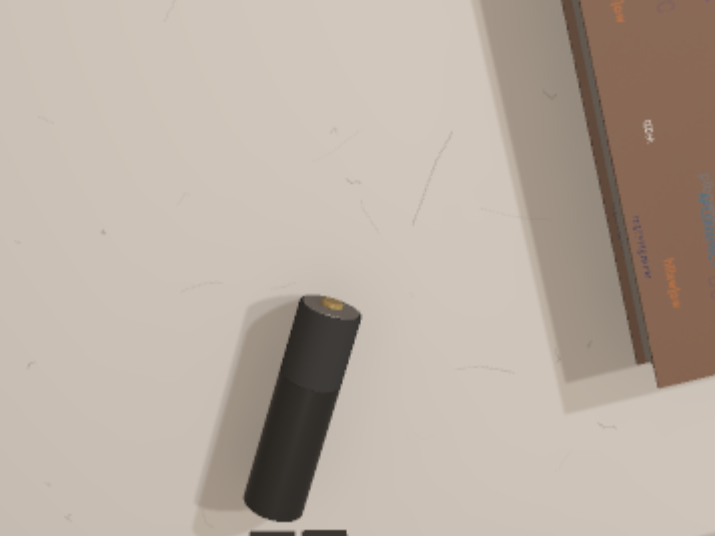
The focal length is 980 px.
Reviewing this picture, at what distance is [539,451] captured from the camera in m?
0.237

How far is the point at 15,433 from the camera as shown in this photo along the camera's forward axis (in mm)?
229

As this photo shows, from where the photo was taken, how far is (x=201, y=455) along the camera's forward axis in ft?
0.764

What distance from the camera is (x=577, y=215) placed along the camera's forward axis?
222 millimetres

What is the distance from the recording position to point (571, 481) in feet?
0.787

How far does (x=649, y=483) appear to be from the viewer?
241mm

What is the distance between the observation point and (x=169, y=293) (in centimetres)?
22.2

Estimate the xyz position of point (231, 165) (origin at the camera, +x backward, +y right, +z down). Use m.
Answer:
(-0.214, -0.028, -0.023)

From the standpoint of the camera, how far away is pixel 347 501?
23.8cm
